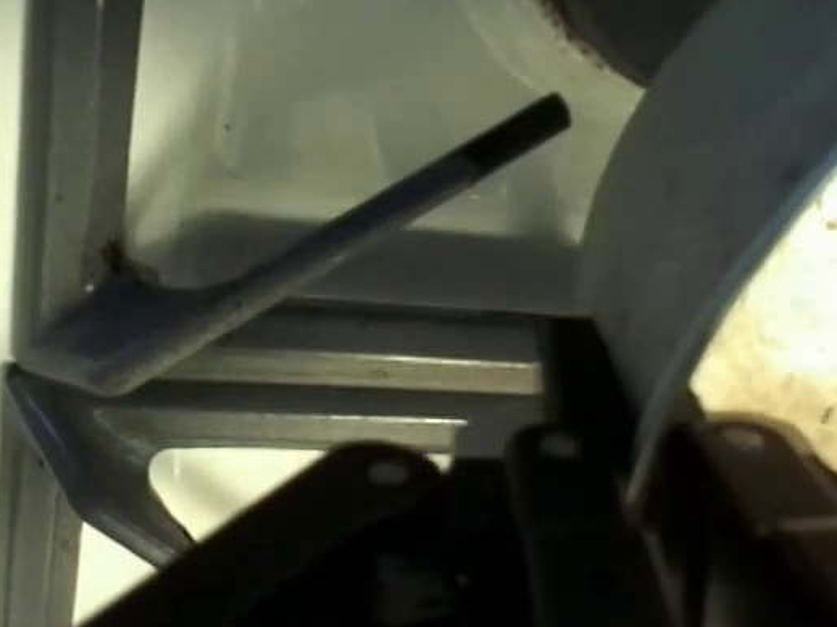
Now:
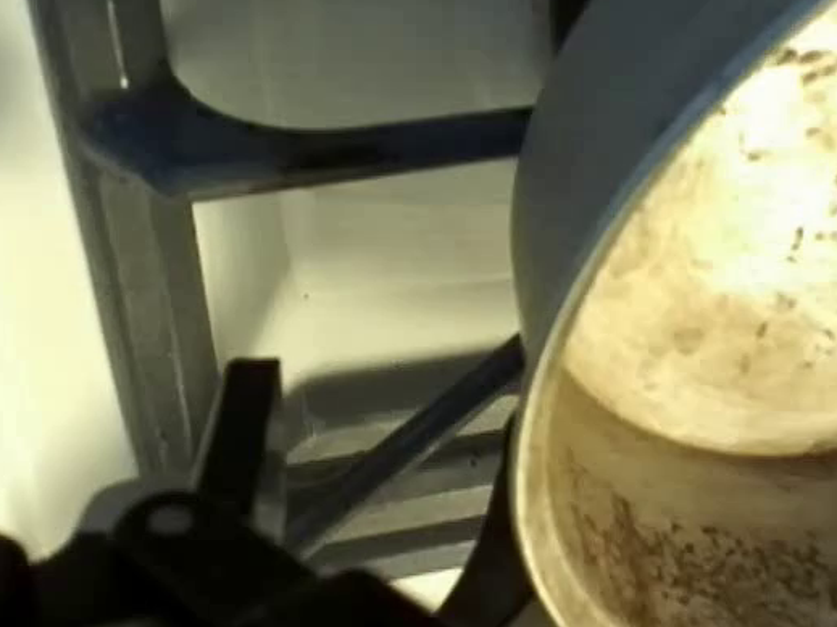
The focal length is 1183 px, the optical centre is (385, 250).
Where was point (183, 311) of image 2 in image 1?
[110, 64]
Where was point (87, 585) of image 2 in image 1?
on the gripper
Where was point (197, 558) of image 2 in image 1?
on the gripper
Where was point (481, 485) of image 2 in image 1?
[366, 348]
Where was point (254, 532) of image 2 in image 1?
on the gripper
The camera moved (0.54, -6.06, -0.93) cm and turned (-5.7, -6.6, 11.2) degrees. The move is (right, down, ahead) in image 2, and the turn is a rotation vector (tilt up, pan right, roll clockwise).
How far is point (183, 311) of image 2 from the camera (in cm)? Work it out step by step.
Match in image 1: (110, 64)
Lens distortion: small
Without the rotation = (110, 64) rotated by (5.7, 6.6, -11.2) degrees = (204, -9)
Disparity in y = -9 - 311 = -320 px
Pixels from centre = -9 - 250 = -259 px
Depth = (focal length · move down - pixels from centre · move ahead) / disparity = (1183 · (-6.06) - (-259) · (-0.93)) / (-320) = (-7168.98 - 240.87) / (-320) = -7409.85 / (-320) = 23.2 cm
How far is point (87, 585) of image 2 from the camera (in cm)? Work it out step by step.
Match in image 1: it moves with the camera, so can't triangulate
Depth ≈ 11.2 cm
